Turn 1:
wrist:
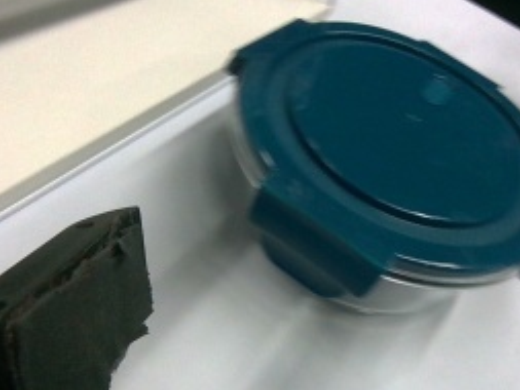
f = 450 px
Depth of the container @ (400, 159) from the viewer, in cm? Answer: Roughly 16.8 centimeters
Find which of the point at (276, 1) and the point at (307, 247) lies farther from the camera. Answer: The point at (276, 1)
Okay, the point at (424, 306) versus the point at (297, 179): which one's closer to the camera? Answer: The point at (297, 179)
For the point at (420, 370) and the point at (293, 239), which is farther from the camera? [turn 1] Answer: The point at (420, 370)
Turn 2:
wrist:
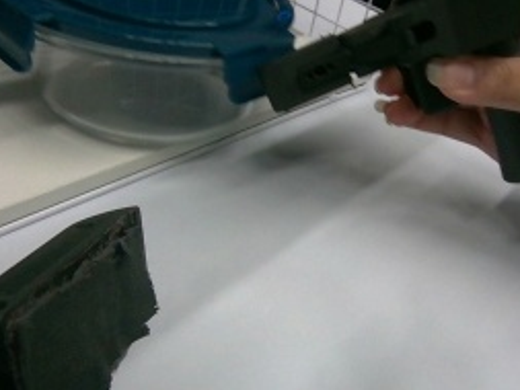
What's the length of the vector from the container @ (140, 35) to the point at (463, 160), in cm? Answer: Roughly 24.3 centimeters
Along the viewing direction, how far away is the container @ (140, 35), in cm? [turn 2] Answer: Roughly 21.7 centimeters
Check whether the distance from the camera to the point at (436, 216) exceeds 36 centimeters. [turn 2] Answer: No
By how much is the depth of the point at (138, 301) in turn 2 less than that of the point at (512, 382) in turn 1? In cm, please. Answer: 10.6 centimeters
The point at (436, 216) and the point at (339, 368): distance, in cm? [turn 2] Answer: Roughly 13.3 centimeters
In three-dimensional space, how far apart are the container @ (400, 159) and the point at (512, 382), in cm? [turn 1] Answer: Roughly 12.0 centimeters
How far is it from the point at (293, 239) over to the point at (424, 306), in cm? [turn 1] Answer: Roughly 9.6 centimeters
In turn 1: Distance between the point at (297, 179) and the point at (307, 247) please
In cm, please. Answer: Roughly 2.4 centimeters
